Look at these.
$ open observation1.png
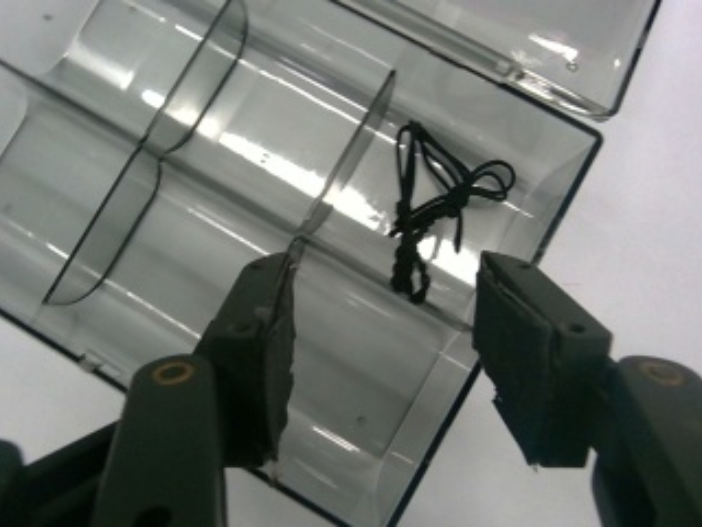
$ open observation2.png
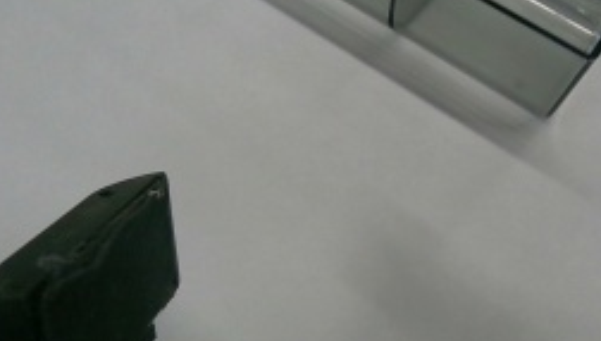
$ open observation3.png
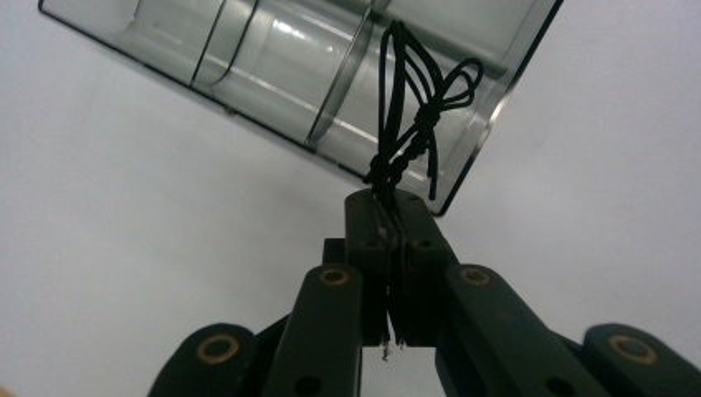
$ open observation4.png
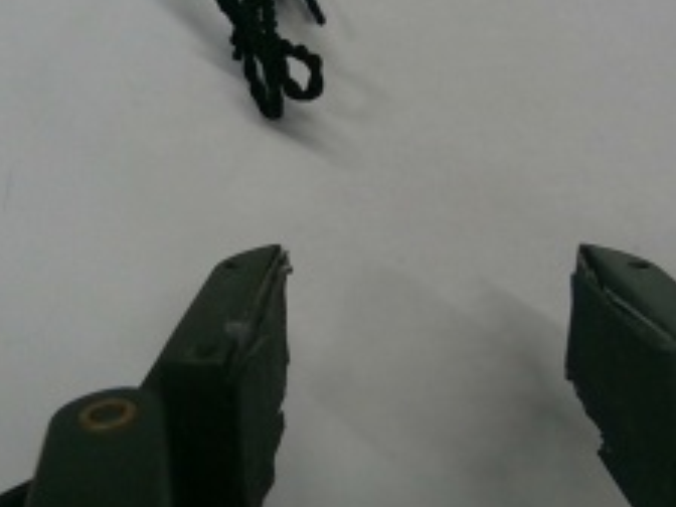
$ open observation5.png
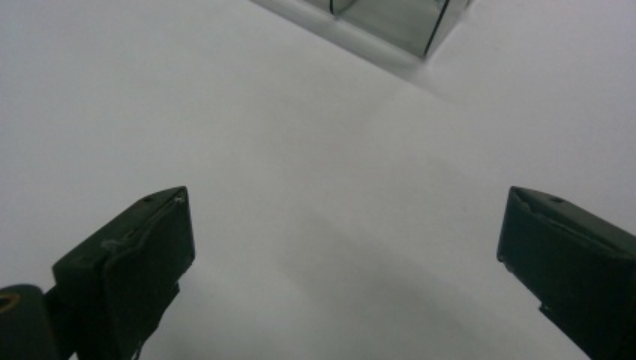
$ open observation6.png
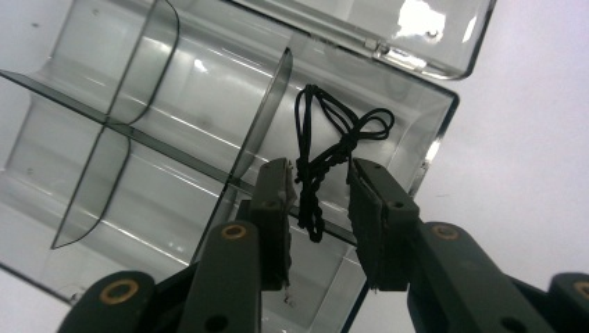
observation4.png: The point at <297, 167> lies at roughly 13.6 cm from the camera.
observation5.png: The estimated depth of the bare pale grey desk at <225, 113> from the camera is 16.9 cm.
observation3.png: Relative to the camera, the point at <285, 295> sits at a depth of 19.2 cm.
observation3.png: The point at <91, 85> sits 19.4 cm from the camera.
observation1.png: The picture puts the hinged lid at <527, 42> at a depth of 16.9 cm.
